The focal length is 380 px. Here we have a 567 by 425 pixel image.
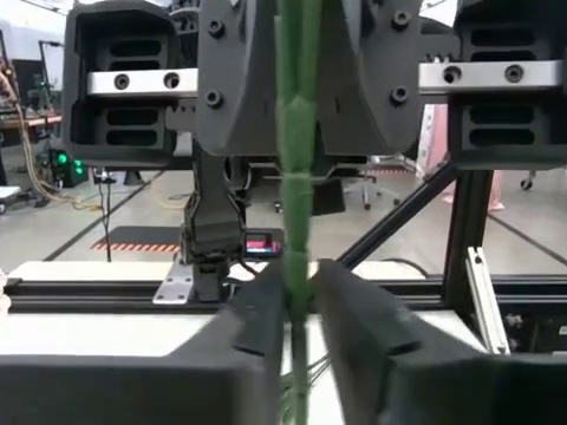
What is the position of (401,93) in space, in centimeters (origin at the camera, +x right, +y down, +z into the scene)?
(3.9, -3.9, 12.9)

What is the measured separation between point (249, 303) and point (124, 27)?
0.14 meters

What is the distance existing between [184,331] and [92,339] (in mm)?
120

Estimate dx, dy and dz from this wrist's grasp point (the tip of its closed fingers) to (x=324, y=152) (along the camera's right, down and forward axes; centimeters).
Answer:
(0.8, -4.0, 2.1)

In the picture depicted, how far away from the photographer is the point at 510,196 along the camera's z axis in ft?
13.12

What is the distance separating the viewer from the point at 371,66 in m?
0.13

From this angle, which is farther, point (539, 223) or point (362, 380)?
point (539, 223)

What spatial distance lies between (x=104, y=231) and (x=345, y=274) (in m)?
3.10

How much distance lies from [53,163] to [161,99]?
4.15m

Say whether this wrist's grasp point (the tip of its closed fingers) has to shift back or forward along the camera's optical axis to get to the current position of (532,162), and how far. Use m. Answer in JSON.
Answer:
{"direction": "forward", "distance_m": 0.033}

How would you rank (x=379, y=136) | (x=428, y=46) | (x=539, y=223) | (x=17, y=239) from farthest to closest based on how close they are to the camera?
(x=539, y=223), (x=17, y=239), (x=428, y=46), (x=379, y=136)

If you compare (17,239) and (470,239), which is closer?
(470,239)

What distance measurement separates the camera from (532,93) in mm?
145

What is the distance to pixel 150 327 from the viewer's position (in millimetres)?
519

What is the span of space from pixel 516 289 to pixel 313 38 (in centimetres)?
65.4

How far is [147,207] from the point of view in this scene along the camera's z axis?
3.42 meters

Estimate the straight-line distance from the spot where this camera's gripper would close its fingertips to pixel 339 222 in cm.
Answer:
316.9

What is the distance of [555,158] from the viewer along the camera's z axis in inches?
5.55

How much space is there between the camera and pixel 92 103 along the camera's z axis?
0.510 ft

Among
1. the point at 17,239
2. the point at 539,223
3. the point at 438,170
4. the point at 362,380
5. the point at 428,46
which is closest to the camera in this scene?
the point at 362,380

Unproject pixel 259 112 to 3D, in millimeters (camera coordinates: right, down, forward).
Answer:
(-7, -30, 114)

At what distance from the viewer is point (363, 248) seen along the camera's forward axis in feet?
1.79

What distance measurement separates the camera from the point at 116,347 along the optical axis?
476mm

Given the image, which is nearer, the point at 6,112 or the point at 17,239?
the point at 17,239

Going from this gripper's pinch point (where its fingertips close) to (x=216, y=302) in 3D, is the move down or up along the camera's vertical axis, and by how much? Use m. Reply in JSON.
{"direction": "down", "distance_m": 0.112}

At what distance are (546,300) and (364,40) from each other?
0.60 m

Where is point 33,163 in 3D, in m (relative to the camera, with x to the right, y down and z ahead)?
(-2.426, -0.476, 3.595)
